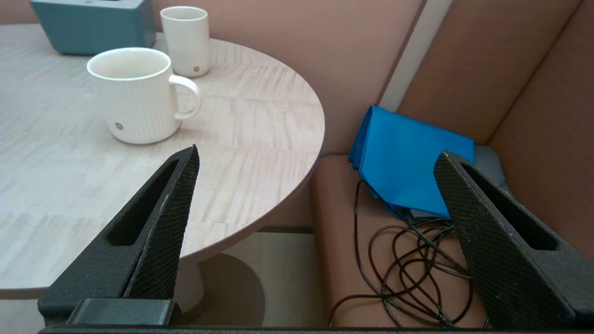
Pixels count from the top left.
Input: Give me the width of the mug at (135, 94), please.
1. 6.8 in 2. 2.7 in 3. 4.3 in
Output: 3.
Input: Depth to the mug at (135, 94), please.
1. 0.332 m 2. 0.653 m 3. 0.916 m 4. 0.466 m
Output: 1.
